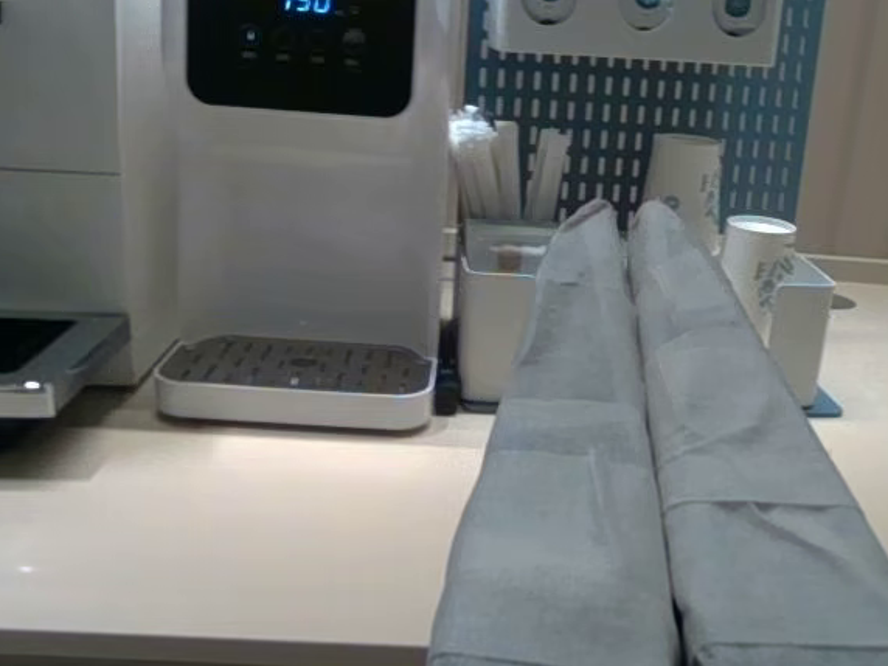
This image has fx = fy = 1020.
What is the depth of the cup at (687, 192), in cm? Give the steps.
Actual span ≈ 5.9 cm
Edge pixels: (645, 191), (719, 194)
Span in pixels = √((719 − 645)² + (194 − 191)²) = 74 px
Depth = focal length × actual span ÷ span in pixels = 1020 × 5.9 ÷ 74 = 81.3 cm
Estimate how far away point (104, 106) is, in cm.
65.0
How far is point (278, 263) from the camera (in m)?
0.749
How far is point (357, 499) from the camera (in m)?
0.611
